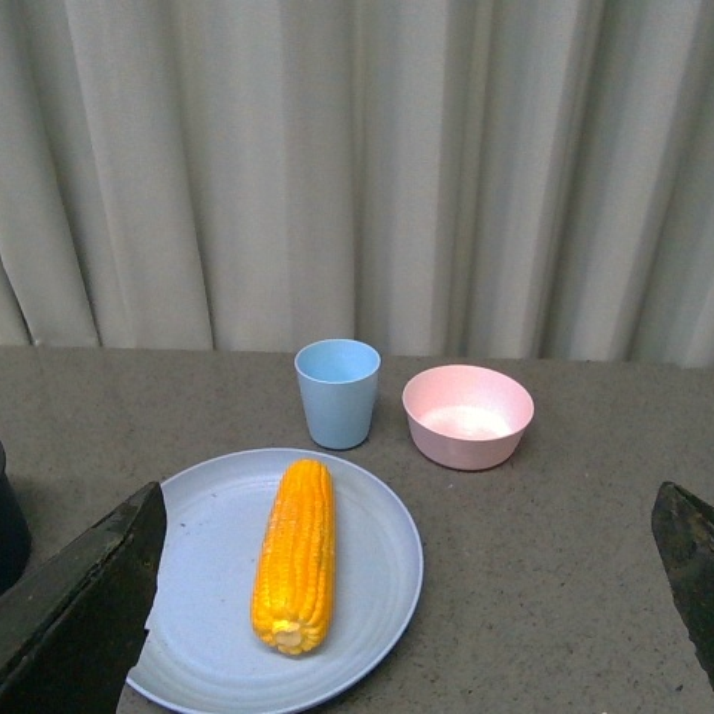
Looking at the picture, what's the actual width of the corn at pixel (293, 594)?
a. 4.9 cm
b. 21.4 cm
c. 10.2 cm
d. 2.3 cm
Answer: a
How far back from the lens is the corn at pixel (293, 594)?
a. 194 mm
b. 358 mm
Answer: b
